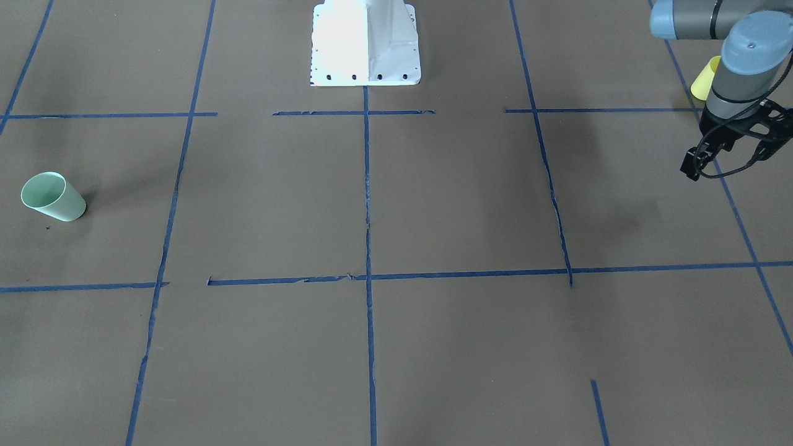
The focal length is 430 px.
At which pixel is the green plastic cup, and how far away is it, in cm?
(48, 192), 83.3 cm
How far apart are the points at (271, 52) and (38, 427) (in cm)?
88.3
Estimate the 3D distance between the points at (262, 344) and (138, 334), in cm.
22.5
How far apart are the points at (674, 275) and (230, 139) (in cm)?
97.7
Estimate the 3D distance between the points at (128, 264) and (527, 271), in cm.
77.6
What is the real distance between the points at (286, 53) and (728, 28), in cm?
89.1
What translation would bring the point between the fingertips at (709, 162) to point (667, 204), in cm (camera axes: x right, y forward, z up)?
-3.0, 8.3, -7.9
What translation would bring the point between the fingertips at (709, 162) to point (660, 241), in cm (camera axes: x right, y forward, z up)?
-6.7, 4.6, -15.8
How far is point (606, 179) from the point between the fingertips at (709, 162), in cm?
18.5
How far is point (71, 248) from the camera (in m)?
0.836
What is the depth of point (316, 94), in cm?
101.3
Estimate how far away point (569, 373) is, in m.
0.776
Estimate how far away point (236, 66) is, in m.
1.034
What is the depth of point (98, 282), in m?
0.810
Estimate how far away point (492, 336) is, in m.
0.803
